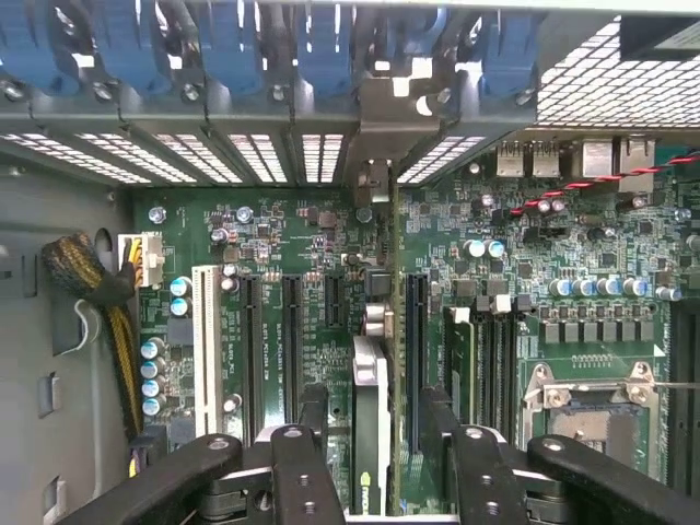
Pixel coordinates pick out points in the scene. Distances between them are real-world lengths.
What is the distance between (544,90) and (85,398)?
21.1cm

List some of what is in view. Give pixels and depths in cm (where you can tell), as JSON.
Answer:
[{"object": "gpu", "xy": [371, 405]}, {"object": "motherboard", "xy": [272, 235], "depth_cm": 21.4}]

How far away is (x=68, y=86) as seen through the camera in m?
0.097

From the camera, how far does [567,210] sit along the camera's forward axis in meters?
0.224

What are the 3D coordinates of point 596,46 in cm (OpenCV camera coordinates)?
(6.5, -5.8, 11.2)

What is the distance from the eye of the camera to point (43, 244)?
0.150m

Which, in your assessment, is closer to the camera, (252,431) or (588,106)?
(588,106)

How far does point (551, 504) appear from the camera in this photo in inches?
3.57

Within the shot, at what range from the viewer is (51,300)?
154 millimetres

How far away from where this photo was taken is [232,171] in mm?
172

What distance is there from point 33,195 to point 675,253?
296 mm

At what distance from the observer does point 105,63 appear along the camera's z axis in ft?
0.296

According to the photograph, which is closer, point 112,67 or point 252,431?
point 112,67

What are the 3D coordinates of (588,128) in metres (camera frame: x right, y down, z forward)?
(0.104, -0.060, 0.185)

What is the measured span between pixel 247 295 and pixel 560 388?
168 millimetres

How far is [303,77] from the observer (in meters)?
0.096

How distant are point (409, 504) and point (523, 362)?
0.095m

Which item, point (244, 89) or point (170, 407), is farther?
point (170, 407)
